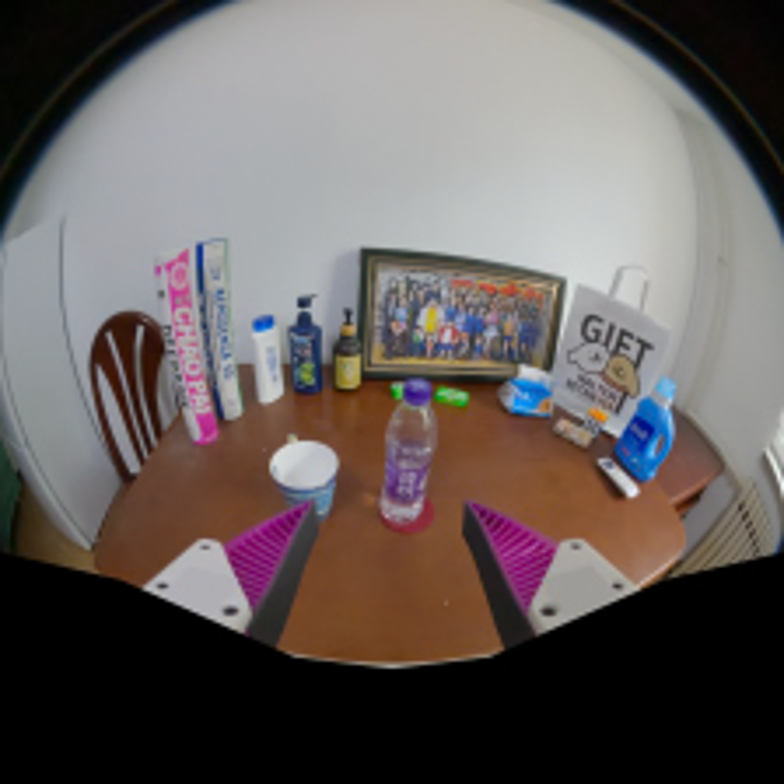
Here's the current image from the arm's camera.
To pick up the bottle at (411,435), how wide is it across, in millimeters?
The breadth of the bottle at (411,435) is about 56 mm.
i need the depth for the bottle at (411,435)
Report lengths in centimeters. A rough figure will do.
Relative to the camera, the bottle at (411,435) sits at a depth of 36 cm.
